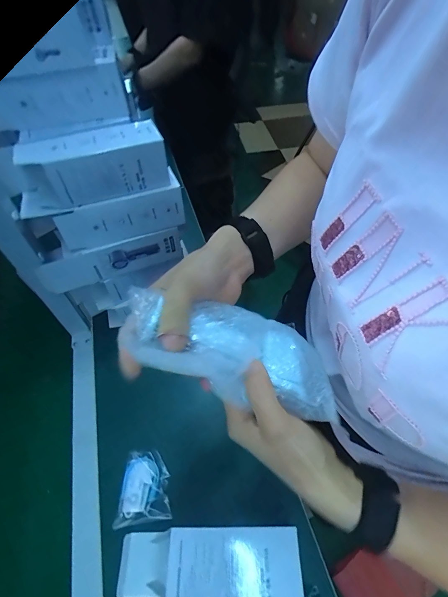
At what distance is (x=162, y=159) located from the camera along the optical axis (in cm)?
46.3

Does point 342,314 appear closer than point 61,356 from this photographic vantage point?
Yes

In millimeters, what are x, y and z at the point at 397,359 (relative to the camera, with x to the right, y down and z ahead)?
(97, 34, 173)

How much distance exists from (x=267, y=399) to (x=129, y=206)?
0.37m

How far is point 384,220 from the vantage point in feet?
0.62

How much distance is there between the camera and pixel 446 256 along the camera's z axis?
16.6cm

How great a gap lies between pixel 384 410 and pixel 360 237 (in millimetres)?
110

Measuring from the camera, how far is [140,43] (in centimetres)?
102.2

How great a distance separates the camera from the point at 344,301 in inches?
8.42

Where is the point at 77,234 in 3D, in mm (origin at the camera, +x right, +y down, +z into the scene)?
(-220, -96, 472)

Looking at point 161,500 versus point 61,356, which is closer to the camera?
point 161,500

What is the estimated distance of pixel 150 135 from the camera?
17.41 inches

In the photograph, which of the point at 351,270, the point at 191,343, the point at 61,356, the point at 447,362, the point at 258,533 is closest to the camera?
the point at 447,362

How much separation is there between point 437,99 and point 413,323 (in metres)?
0.12

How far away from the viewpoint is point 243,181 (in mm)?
1905

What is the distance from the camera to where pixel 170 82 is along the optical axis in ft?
3.31

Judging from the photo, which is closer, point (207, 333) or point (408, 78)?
point (408, 78)

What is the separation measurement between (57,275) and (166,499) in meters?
0.38

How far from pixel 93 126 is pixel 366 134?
0.41 metres

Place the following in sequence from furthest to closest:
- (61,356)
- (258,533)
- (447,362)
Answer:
(61,356) > (258,533) > (447,362)

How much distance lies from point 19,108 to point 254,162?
173.3 cm

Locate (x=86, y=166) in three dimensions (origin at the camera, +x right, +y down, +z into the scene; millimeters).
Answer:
(-179, -171, 409)

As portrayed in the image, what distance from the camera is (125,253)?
1.737ft
